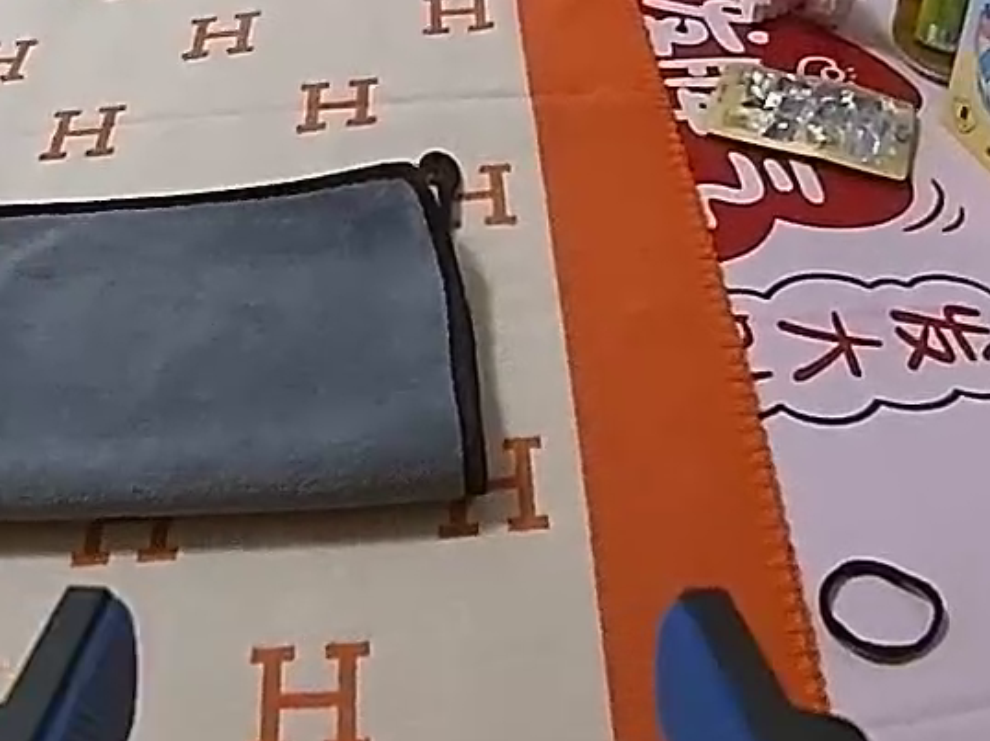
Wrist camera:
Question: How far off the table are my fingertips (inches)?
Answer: 10.4

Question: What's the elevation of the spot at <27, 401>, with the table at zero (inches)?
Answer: 0.7

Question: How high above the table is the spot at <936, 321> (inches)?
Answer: 0.0

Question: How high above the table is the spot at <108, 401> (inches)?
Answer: 0.6

